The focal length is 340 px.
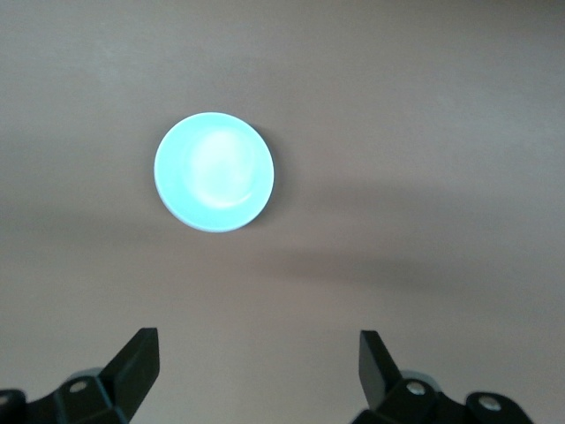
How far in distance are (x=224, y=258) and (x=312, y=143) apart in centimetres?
16.7

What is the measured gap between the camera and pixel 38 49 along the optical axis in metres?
0.352

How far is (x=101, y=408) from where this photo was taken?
95 millimetres

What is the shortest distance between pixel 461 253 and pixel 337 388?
0.232 metres

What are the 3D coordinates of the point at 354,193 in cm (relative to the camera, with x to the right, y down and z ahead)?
(7.9, -2.2, 39.0)

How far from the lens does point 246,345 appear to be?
0.430 m

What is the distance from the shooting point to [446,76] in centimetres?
36.2

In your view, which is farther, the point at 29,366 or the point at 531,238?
the point at 29,366

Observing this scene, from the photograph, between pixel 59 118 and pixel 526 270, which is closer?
pixel 59 118

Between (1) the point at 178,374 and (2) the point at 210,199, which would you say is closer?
(2) the point at 210,199

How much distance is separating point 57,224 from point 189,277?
163 millimetres

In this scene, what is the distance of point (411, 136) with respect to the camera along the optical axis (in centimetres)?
37.5

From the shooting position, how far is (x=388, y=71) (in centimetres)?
36.0

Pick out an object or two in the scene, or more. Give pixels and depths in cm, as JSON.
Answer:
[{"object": "blue bowl", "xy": [213, 170], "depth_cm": 37.7}]

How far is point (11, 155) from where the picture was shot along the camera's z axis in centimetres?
37.5

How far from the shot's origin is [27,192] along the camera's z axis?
385mm

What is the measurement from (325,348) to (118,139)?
349 millimetres

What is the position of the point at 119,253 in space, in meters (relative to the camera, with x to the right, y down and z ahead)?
(-0.195, 0.048, 0.402)
